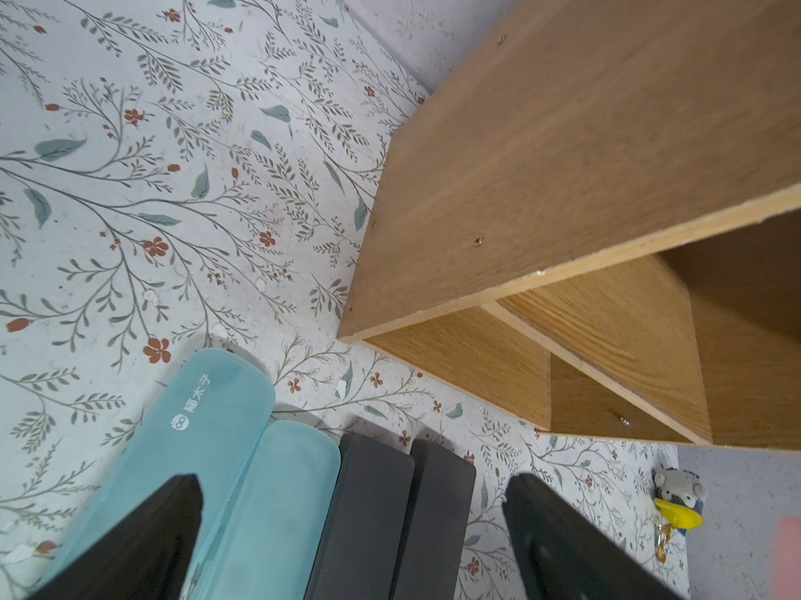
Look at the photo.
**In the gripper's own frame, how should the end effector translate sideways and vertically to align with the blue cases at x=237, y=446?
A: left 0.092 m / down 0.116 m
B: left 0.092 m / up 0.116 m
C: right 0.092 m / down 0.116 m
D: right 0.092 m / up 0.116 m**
A

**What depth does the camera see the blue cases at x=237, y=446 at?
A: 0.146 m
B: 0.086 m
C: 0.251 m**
C

